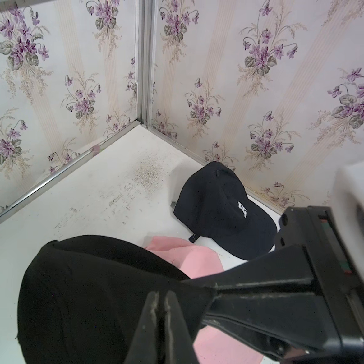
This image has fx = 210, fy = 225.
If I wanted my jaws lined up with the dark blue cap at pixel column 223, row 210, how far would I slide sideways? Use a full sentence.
The side-to-side move that centers the gripper on the dark blue cap at pixel column 223, row 210 is 13.7 centimeters to the right.

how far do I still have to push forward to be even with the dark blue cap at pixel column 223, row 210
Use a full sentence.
Ignoring sideways offset, the dark blue cap at pixel column 223, row 210 is ahead of the fingertips along the gripper's pointing direction by 33.4 centimeters.

